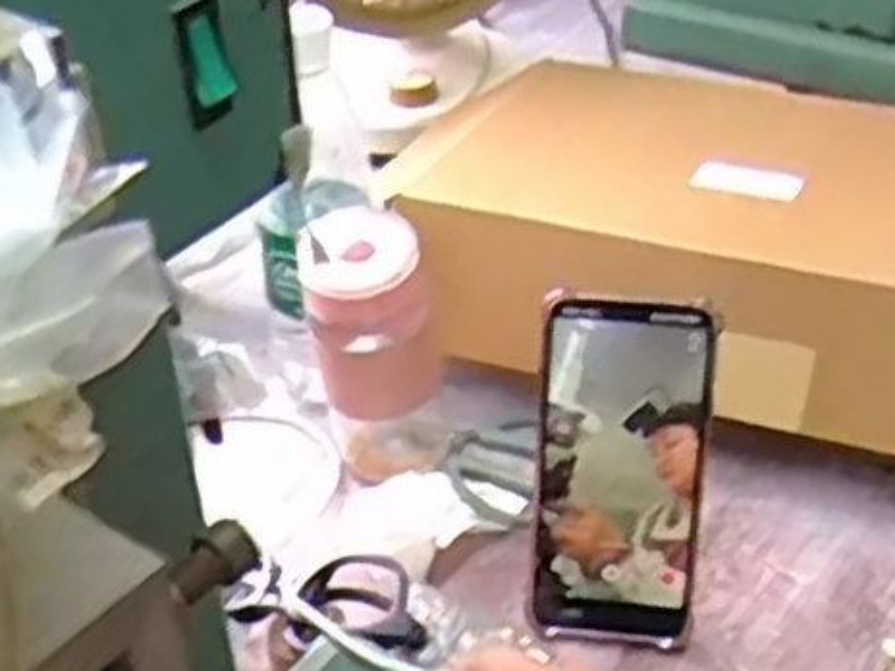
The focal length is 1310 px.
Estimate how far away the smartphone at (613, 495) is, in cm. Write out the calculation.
Opposite edges: (634, 300), (604, 643)
Actual size across the line of sight ~ 16.0 cm
Apparent size = sqrt((634 - 604)**2 + (643 - 300)**2) = 344 px
Distance from the camera = focal length * actual size / apparent size = 1310 * 16.0 / 344 = 60.9 cm
